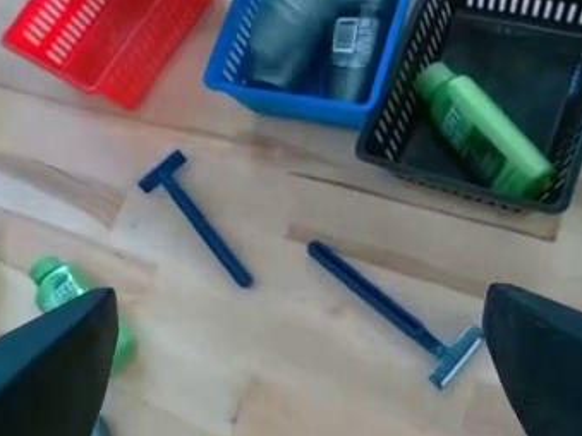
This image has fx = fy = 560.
Find the distance between the blue razors seen at (196, 217) and the camera.
A) 379 millimeters
B) 831 millimeters
Answer: A) 379 millimeters
Estimate the distance from the camera to the green bottle seen at (481, 121).
A) 2130 millimeters
B) 600 millimeters
C) 318 millimeters
D) 1130 millimeters
Answer: C) 318 millimeters
Compared with the point at (115, 12), is the point at (155, 421) closer to the camera?
A) Yes
B) No
Answer: A) Yes
How far into the scene is the point at (459, 429), counting from the camera?
A) 308 millimeters
B) 158 millimeters
Answer: A) 308 millimeters
The point at (531, 206) is it farther from camera than the point at (48, 297)?
A) No
B) Yes
Answer: A) No
does the point at (184, 191) sit further than 500 millimeters away from the lens
A) Yes
B) No
Answer: B) No
What is the depth value of the point at (378, 21)?
A) 669 millimeters
B) 330 millimeters
C) 1360 millimeters
Answer: B) 330 millimeters
